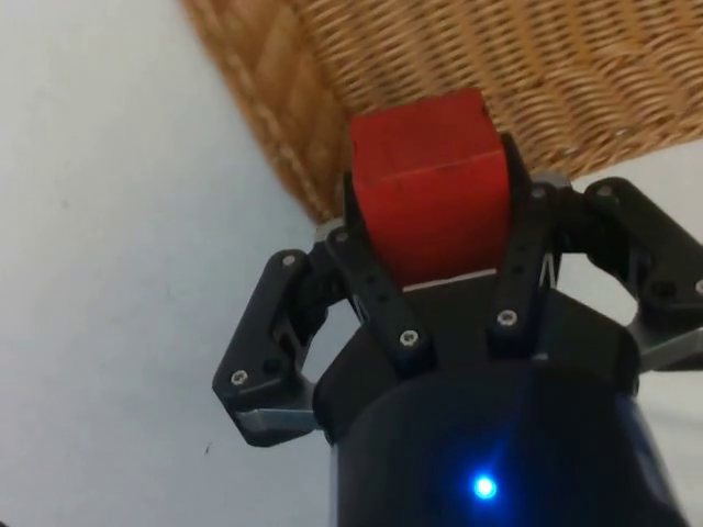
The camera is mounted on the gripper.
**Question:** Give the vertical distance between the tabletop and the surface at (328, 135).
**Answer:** Roughly 1.3 inches.

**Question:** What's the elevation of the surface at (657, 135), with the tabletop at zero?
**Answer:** Roughly 2.2 inches.

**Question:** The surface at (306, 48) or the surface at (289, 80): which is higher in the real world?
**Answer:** The surface at (289, 80).

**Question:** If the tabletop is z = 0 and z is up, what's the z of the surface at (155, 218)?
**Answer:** Roughly 0.0 inches.

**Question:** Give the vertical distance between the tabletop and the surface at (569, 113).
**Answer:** Roughly 1.3 inches.

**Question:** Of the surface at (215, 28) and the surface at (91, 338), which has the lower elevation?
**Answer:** The surface at (91, 338).

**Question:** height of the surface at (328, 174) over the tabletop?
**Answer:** Roughly 1.8 inches.

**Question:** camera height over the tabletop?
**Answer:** Roughly 13.6 inches.

